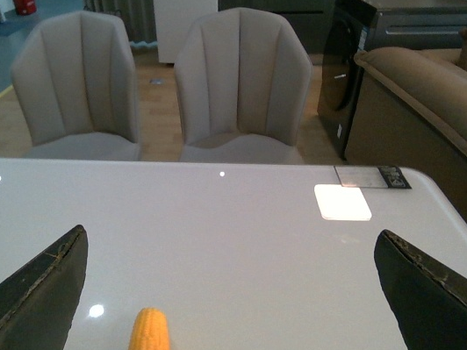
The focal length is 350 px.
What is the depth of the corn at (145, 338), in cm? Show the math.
Physical size ≈ 4.2 cm
Endpoints: (131, 338), (168, 338)
Size in pixels = 168 − 131 = 37 px
Distance = focal length × physical size ÷ size in pixels = 350 × 4.2 ÷ 37 = 39.7 cm
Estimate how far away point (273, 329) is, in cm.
44.9
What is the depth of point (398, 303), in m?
0.089
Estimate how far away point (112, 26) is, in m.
1.189
